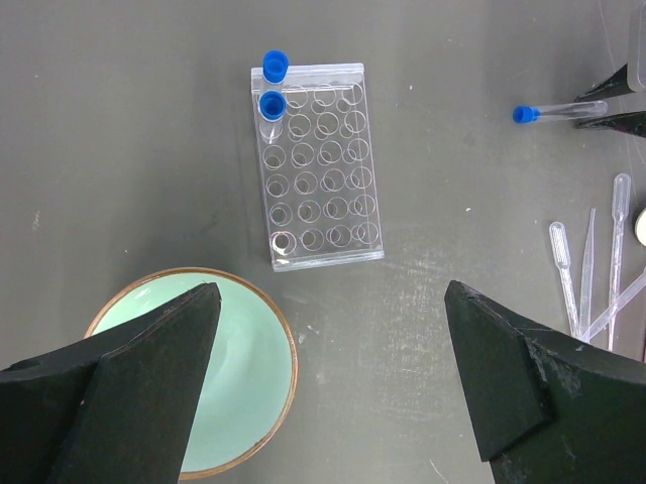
Range to the pale green bowl @ (249, 380), in millimeters?
About 262 mm.
Looking at the blue cap @ (275, 63), how wide is it, in millimeters?
About 13 mm.
How far from the camera would you say the blue cap @ (275, 63) is, in millimeters?
About 204 mm.
